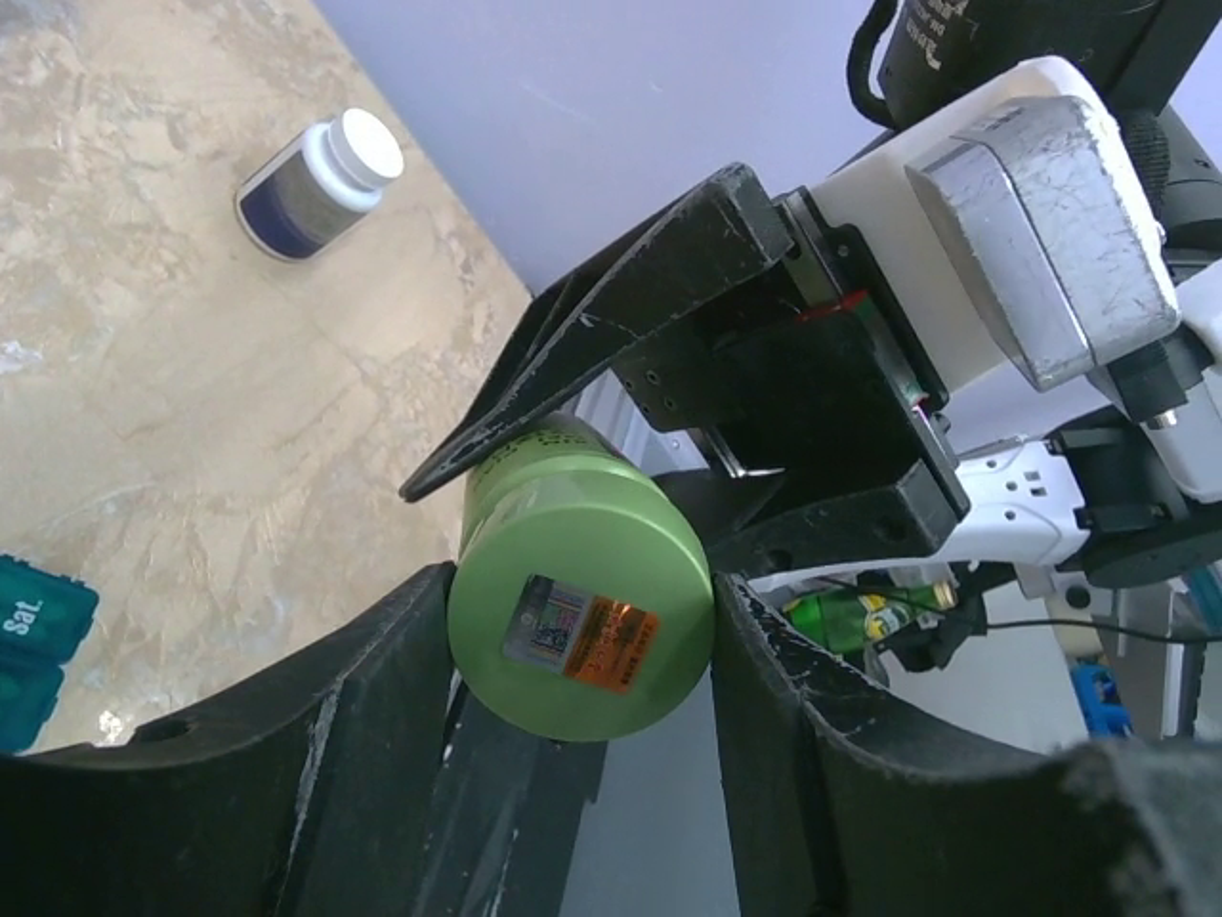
The white bottle lies at roughly 38.0 cm from the camera.
Measured along its longest side, the white bottle is about 9.4 cm.
